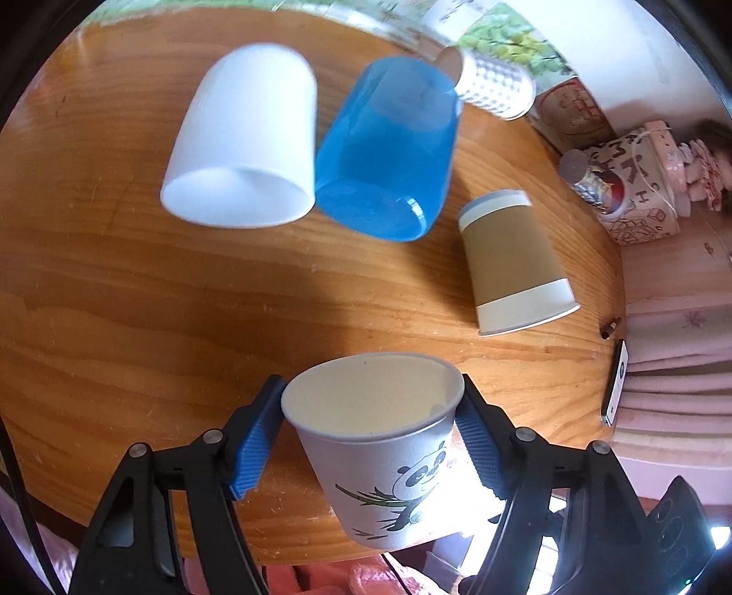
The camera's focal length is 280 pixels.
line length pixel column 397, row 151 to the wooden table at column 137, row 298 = 14.1 cm
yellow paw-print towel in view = No
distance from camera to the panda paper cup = 7.4 cm
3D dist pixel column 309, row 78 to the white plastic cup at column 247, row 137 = 5.9 cm
